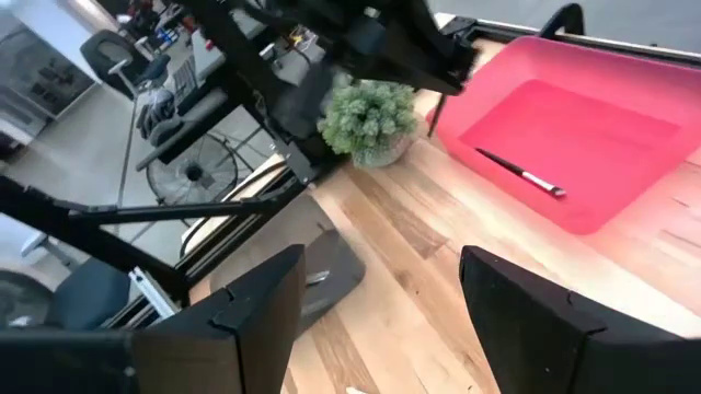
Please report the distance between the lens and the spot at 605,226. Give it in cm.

About 36.5 centimeters

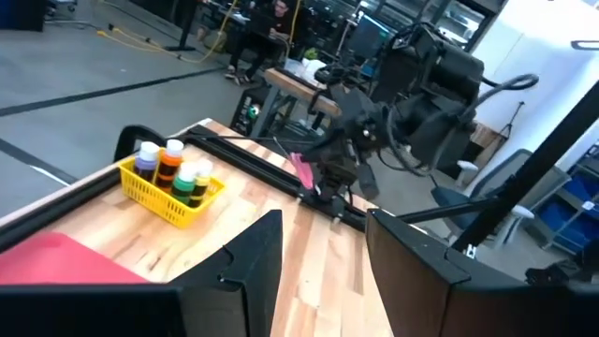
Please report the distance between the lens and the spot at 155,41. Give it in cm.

About 427.5 centimeters

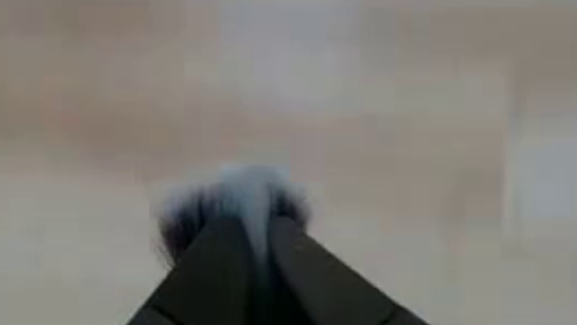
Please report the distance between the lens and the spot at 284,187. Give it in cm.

About 24.9 centimeters

